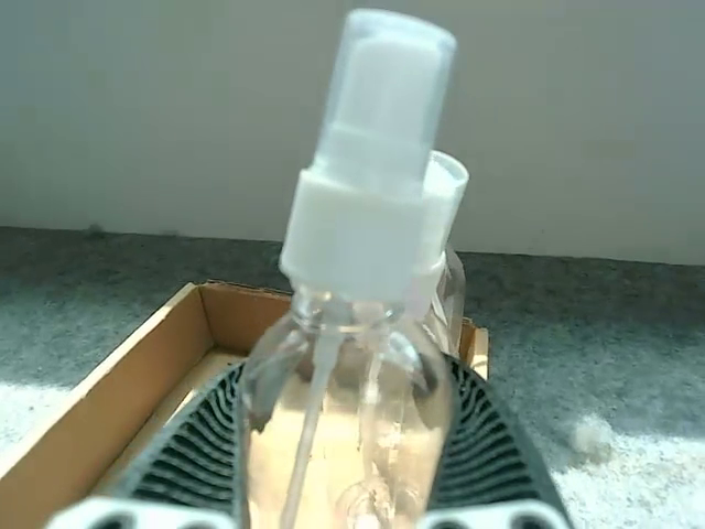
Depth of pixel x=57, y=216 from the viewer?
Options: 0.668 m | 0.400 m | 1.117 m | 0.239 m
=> 0.400 m
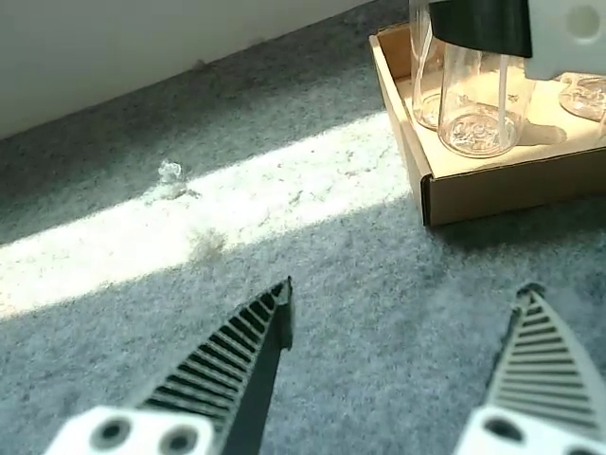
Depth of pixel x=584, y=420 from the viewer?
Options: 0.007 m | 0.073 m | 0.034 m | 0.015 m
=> 0.073 m
